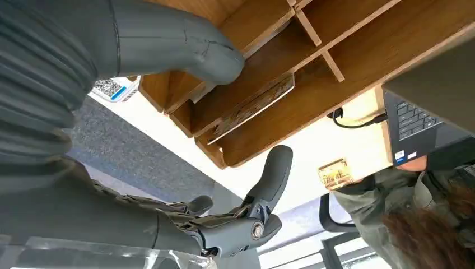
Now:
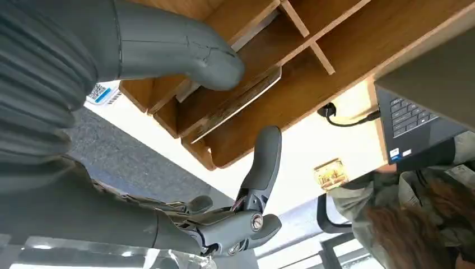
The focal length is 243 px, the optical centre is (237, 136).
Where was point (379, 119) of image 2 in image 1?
[385, 122]
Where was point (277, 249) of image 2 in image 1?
[278, 245]
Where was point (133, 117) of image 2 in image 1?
[146, 114]
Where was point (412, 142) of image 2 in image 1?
[418, 145]
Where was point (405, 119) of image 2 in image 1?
[411, 122]
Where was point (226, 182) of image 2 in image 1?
[232, 179]
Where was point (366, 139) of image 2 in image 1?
[372, 140]
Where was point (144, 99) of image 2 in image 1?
[161, 100]
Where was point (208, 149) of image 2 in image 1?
[220, 148]
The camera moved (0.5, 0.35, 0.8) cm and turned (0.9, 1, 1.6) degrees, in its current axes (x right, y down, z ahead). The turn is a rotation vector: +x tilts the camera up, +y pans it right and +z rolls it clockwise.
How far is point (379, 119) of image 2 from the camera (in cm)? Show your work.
Same point in image 1: (385, 122)
Lens distortion: small
Corrected for the turn = (385, 122) rotated by (-0.9, -1, -1.6) degrees = (379, 122)
Shift in y = 122 - 119 = 3 px, too small to triangulate
Depth ≈ 35.9 cm
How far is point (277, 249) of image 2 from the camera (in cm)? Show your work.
Same point in image 1: (278, 245)
Lens distortion: small
Corrected for the turn = (278, 245) rotated by (-0.9, -1, -1.6) degrees = (277, 248)
Shift in y = 248 - 249 = -1 px, too small to triangulate
Depth ≈ 260.4 cm
